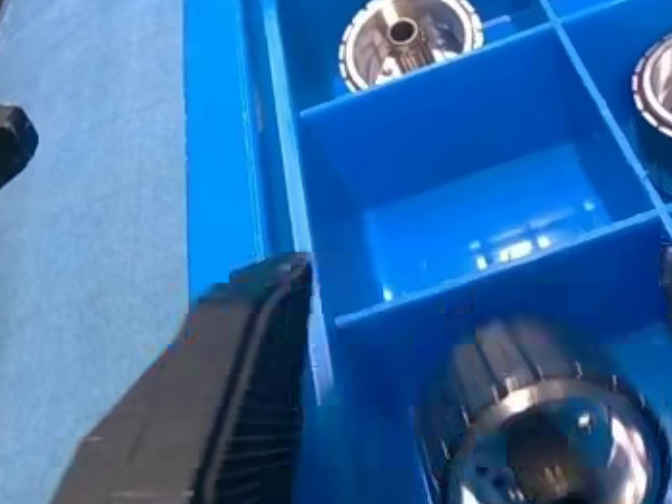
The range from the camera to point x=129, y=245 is 213 mm.
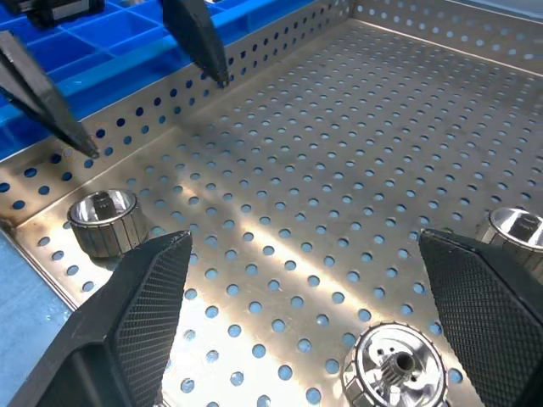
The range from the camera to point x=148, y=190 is 235 mm.
